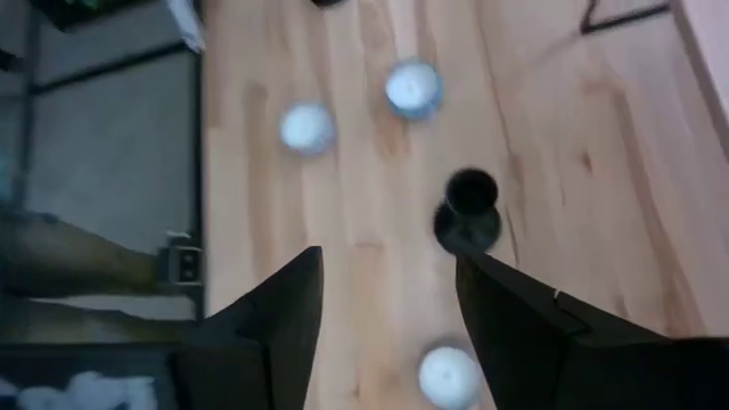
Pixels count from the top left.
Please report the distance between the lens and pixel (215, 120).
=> Roughly 50.8 centimeters
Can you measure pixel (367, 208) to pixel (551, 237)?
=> Roughly 19.5 centimeters
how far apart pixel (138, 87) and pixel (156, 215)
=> Roughly 63.2 centimeters
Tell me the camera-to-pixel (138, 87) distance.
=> Roughly 168.7 centimeters
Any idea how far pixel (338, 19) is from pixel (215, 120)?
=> Roughly 21.3 centimeters
